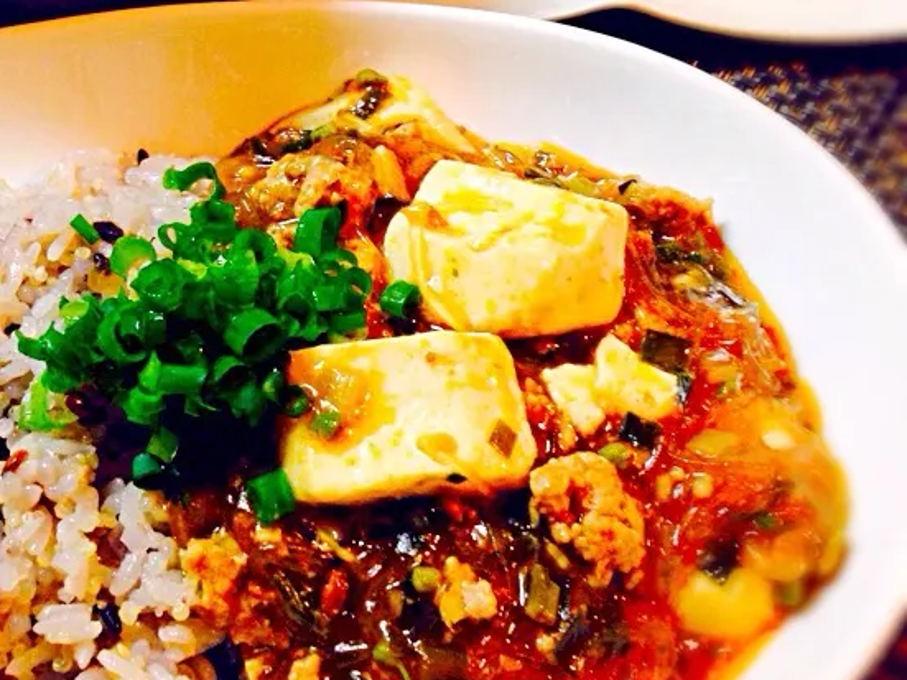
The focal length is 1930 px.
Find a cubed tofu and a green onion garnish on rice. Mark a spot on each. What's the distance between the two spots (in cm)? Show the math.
Cubed tofu: at (407, 419), depth ≈ 30.2 cm
Green onion garnish on rice: at (201, 330), depth ≈ 30.8 cm
Difference across the image ≈ 3.5 cm
Depth difference = 30.8 - 30.2 = 0.6 cm
Total distance = √(difference across the image² + depth difference²) = √(3.5² + 0.6²) = 3.6 cm
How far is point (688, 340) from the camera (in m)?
0.330
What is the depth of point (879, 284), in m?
0.324
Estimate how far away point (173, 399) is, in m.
0.308
